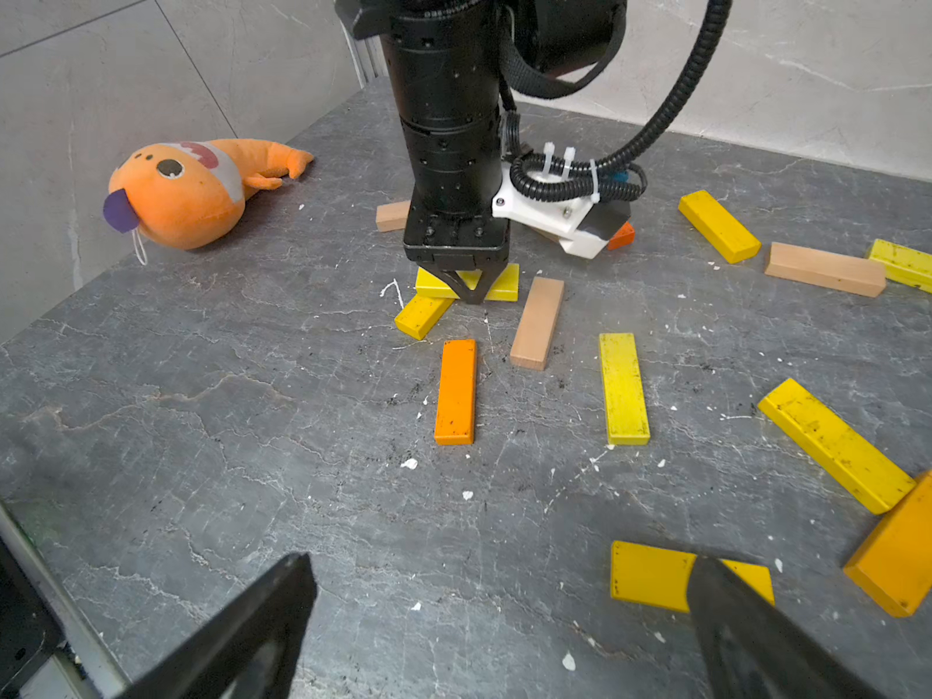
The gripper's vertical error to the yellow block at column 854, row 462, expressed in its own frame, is 9.2 centimetres down.
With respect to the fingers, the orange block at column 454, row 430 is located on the left.
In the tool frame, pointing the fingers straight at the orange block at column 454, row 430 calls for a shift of 4.2 centimetres left and 9.8 centimetres down.
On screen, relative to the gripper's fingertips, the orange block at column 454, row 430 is higher.
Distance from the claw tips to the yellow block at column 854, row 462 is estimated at 28.8 centimetres.
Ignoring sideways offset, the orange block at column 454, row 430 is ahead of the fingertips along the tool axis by 18.0 centimetres.
